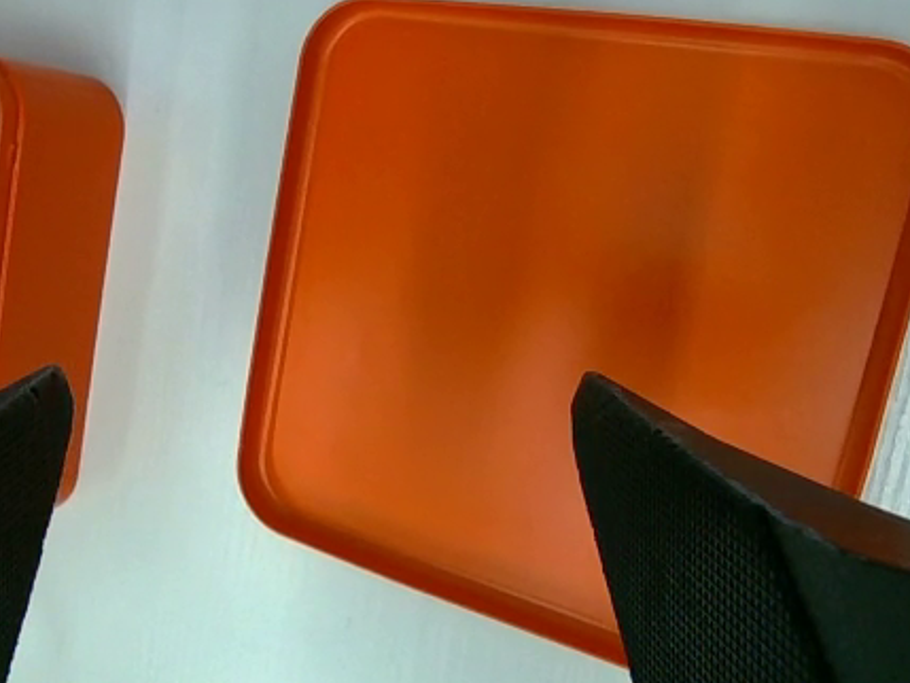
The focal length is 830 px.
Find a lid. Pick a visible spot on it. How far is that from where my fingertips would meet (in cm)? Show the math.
Where the fingertips would meet: pixel (318, 390), depth ≈ 14.9 cm
Lid: pixel (584, 291), depth ≈ 25.1 cm
Forward = object depth - fingertip depth = 25.1 - 14.9 = 10.2 cm
Right of the fingertips ≈ 7.8 cm
Down from the fingertips ≈ -1.7 cm
Distance = √(forward² + right² + down²) = √(10.2² + 7.8² + (-1.7)²) = 13.0 cm
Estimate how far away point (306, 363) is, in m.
0.29
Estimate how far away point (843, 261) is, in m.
0.22
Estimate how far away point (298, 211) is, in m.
0.29
